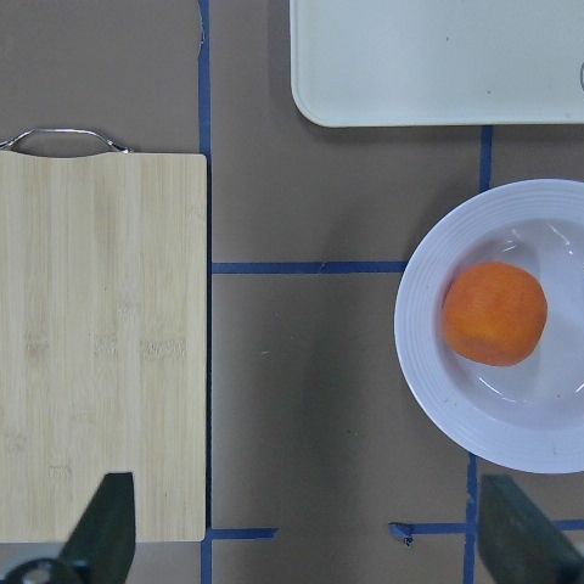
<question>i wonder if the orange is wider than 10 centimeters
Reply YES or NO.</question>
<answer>NO</answer>
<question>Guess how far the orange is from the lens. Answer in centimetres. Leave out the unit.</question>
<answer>43.8</answer>
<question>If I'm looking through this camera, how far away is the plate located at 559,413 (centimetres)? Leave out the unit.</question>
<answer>49.0</answer>
